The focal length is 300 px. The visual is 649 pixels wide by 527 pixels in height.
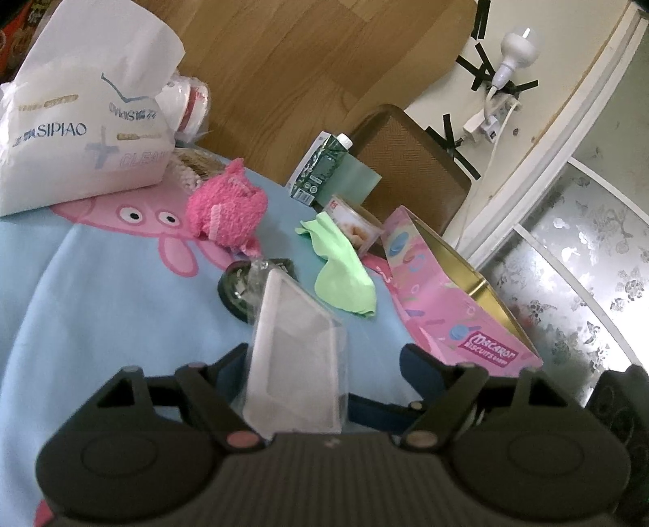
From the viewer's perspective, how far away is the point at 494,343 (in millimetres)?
380

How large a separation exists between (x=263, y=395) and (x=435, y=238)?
57.8cm

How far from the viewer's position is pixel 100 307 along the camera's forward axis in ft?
0.382

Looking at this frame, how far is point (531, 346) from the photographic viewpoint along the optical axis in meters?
0.464

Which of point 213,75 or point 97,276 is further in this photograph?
point 213,75

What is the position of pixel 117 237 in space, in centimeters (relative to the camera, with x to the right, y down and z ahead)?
(-13.5, -2.6, 15.4)

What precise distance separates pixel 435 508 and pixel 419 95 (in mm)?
611

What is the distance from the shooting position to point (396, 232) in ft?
1.698

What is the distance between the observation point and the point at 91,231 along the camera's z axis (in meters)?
0.141

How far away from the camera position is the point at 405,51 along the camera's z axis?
0.407 metres

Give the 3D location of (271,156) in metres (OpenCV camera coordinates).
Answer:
(-0.106, -0.212, 0.488)

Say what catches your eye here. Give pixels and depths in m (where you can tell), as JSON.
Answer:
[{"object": "clear plastic case", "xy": [298, 357]}, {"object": "white tissue pack", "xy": [81, 130]}, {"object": "pink fluffy cloth", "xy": [225, 215], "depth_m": 0.196}, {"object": "blue peppa pig tablecloth", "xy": [102, 308], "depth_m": 0.117}, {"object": "green drink carton", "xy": [321, 168], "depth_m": 0.460}, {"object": "pink macaron biscuit tin", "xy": [446, 300], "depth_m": 0.346}]

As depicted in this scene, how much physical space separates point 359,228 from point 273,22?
0.351m

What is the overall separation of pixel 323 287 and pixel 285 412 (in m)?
0.160

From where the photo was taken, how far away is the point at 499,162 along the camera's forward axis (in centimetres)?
67.9

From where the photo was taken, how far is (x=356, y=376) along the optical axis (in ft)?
0.687

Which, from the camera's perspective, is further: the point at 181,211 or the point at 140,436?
the point at 181,211

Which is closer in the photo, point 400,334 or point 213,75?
point 400,334
